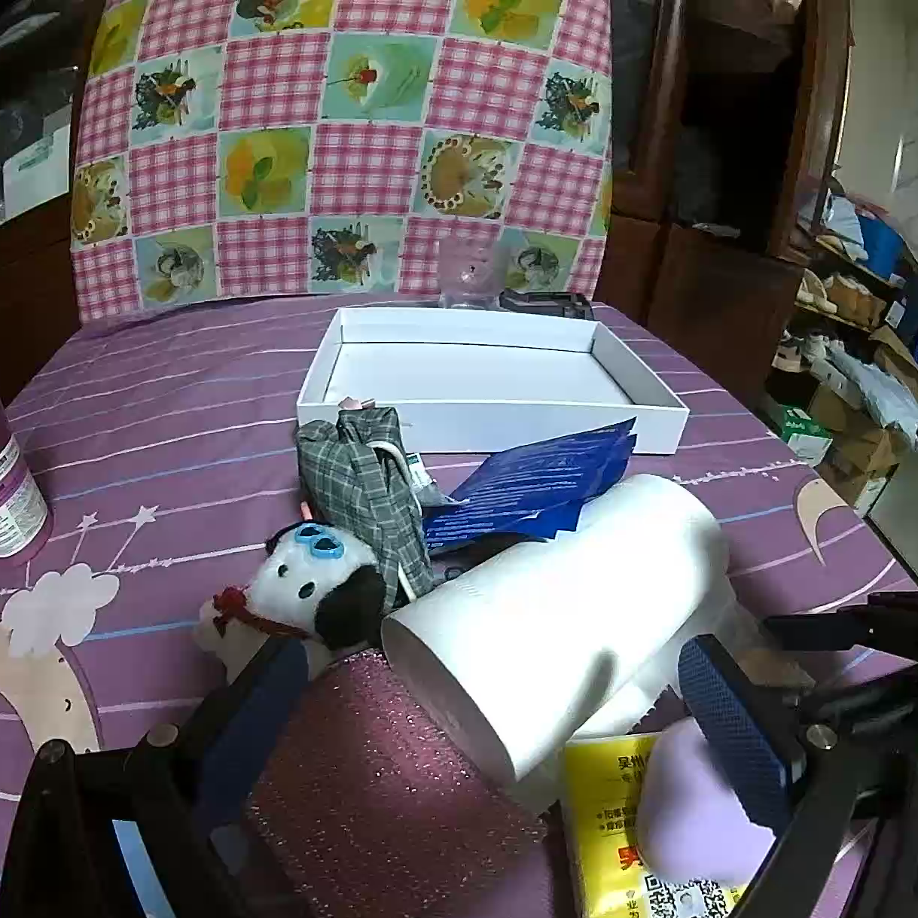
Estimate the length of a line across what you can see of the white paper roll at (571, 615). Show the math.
Actual size ≈ 6.4 cm
Opposite edges: (515, 545), (625, 683)
Size in the image = √((625 - 515)² + (683 - 545)²) = 176 px
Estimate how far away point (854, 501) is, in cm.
102.4
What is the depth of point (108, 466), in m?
0.254
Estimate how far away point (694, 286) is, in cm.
67.3
